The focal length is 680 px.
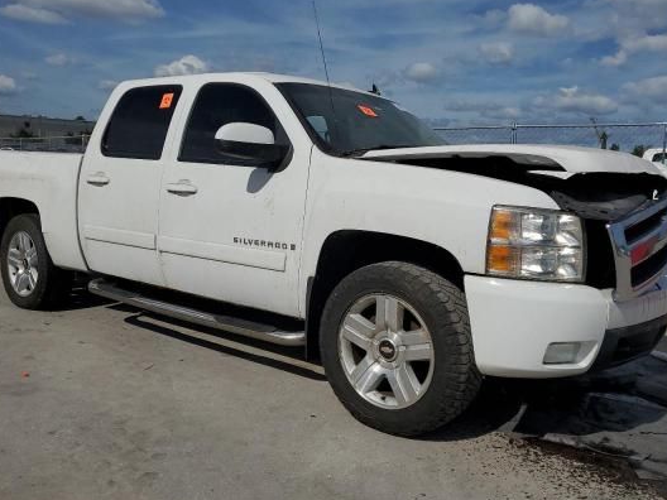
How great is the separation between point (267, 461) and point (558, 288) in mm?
1541

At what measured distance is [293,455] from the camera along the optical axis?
3256mm

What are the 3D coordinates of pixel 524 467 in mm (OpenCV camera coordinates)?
(898, 1022, 3203)

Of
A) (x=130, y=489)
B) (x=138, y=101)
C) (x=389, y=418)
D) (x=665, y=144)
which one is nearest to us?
(x=130, y=489)

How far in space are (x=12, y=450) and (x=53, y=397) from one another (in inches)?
27.3

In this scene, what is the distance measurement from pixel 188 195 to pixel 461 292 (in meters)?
1.93

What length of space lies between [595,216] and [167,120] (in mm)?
2905

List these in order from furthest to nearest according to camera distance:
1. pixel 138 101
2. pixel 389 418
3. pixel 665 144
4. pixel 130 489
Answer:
1. pixel 665 144
2. pixel 138 101
3. pixel 389 418
4. pixel 130 489

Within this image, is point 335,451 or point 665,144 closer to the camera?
point 335,451

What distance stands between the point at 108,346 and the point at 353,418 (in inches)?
82.9

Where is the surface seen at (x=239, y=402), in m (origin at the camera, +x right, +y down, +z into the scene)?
(-0.54, 0.87, 3.91)

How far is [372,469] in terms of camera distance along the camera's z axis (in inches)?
123

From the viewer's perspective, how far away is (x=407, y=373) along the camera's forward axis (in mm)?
3388

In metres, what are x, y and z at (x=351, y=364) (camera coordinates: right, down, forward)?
(0.10, 0.60, 3.59)

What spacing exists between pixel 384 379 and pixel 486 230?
1000mm

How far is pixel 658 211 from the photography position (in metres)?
3.51

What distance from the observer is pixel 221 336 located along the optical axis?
5170mm

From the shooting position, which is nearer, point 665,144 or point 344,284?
point 344,284

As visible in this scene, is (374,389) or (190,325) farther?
(190,325)

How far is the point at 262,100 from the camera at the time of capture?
4169mm

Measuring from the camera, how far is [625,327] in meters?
3.15

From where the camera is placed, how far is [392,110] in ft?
16.0

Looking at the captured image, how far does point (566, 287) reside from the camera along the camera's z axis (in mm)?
2982
